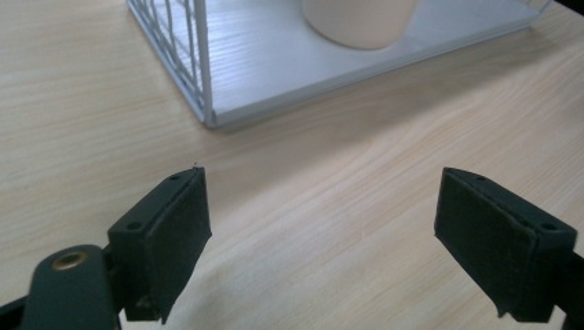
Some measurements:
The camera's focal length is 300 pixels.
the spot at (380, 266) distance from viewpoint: 145 mm
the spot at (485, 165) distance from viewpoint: 199 mm
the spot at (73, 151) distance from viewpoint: 153 mm
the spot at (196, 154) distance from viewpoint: 165 mm
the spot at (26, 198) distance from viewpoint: 135 mm
